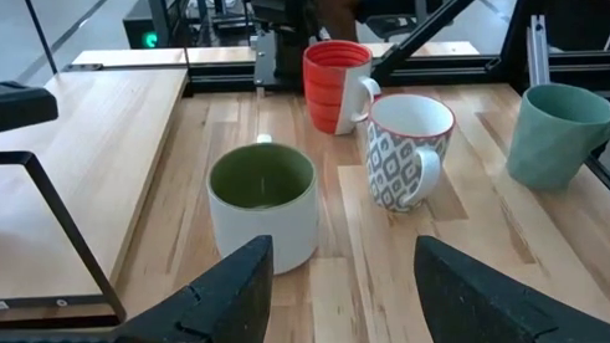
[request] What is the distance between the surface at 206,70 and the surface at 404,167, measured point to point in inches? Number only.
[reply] 16.6
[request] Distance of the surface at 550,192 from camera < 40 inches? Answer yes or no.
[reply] yes
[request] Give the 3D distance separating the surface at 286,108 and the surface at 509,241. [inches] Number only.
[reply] 14.0
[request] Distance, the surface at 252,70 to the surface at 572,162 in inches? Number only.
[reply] 19.0
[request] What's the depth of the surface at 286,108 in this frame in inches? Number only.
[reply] 24.0
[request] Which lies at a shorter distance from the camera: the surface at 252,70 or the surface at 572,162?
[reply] surface at 572,162
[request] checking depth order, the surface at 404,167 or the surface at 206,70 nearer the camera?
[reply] surface at 404,167
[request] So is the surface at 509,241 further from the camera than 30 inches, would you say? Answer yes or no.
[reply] no
